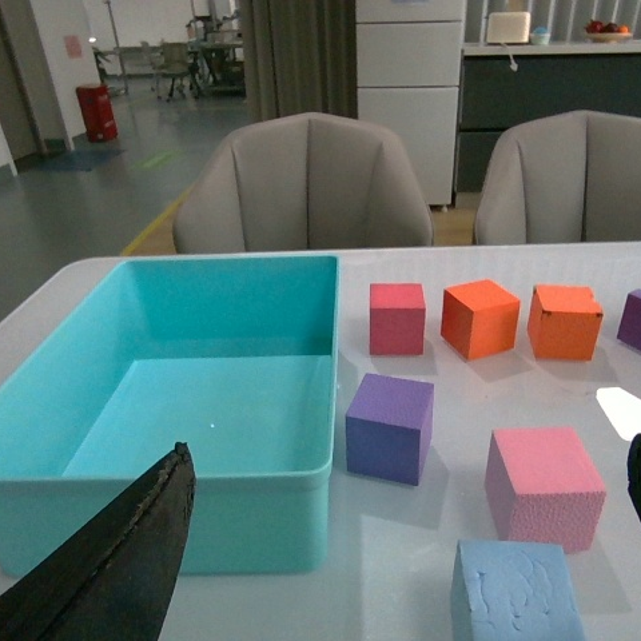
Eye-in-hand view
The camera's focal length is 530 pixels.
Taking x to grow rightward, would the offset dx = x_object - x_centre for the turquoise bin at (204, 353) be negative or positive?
negative
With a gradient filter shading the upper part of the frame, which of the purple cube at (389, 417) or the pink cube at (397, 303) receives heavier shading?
the pink cube
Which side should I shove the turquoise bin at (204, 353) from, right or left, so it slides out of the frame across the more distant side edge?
left
